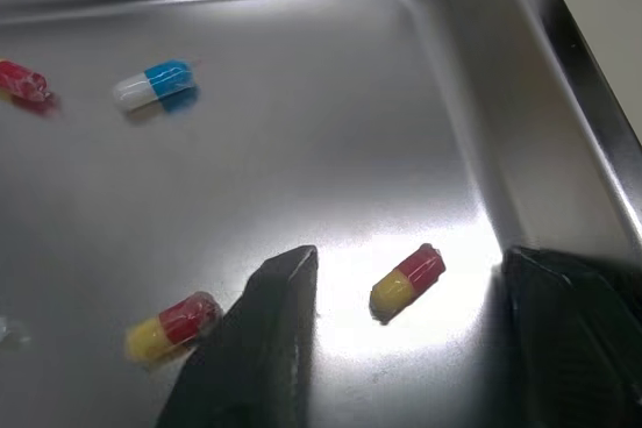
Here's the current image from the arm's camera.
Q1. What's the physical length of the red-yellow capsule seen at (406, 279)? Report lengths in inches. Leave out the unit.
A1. 0.8

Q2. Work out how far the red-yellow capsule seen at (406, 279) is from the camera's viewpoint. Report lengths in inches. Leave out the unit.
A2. 3.9

